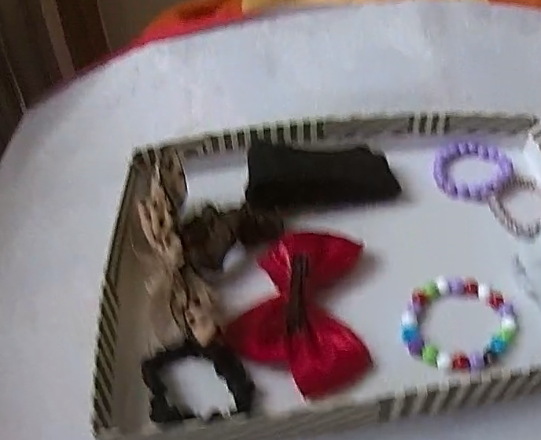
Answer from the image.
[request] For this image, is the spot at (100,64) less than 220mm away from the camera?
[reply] No.
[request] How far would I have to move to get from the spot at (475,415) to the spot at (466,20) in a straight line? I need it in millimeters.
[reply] A string stretched from the spot at (475,415) to the spot at (466,20) would measure 390mm.
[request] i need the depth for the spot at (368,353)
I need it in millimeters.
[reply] The z-distance from the camera to the spot at (368,353) is 261mm.
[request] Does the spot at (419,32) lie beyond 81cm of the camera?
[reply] No.
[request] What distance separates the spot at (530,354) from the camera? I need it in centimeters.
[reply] The spot at (530,354) sits 24.5cm from the camera.
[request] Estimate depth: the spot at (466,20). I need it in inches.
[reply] From the lens, the spot at (466,20) is about 17.3in away.
